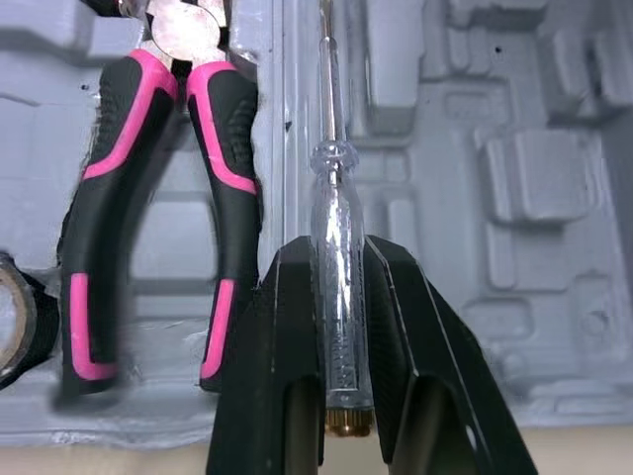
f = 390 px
pixel column 418, row 146 depth (from camera): 141 millimeters
depth to pixel column 137, row 19: 128 millimeters
pixel column 180, row 110 range from camera: 131 millimeters
pixel column 604, row 56 depth (from camera): 139 millimeters
pixel column 397, row 428 or pixel column 219, row 46 farther away: pixel column 219, row 46
depth reading for pixel column 52, row 158: 124 millimeters
